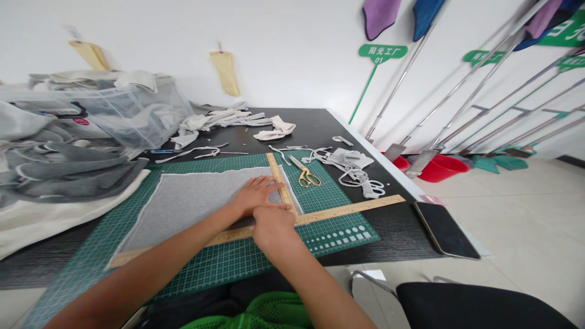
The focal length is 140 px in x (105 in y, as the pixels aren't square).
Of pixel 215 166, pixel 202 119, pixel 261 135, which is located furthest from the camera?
pixel 202 119

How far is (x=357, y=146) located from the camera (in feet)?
2.210

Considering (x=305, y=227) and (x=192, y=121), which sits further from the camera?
(x=192, y=121)

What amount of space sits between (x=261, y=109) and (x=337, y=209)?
1.151 m

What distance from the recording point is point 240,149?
1.995 feet

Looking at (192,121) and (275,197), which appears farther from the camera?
(192,121)

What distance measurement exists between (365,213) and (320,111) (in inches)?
40.98

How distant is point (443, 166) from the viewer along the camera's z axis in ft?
4.753

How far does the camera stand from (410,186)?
1.514 ft

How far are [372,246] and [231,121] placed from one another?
0.932 metres

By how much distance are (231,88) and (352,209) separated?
3.952 feet

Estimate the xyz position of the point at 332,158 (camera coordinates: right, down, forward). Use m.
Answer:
(0.174, -0.029, 0.573)

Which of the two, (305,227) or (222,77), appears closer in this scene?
(305,227)

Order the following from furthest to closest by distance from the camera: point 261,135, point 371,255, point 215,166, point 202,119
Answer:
point 202,119 > point 261,135 > point 215,166 > point 371,255

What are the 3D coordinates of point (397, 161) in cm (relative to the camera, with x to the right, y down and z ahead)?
(114.0, -2.9, 147.4)

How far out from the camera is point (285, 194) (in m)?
0.403

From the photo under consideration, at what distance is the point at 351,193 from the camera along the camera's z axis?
426 millimetres

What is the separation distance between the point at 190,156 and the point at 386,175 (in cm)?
75.6

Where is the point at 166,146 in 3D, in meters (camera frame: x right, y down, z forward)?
(-0.542, -0.101, 0.620)

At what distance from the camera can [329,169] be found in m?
0.510

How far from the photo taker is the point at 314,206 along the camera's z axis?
383 mm

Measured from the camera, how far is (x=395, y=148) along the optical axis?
4.514 ft

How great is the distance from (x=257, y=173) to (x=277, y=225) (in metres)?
0.274
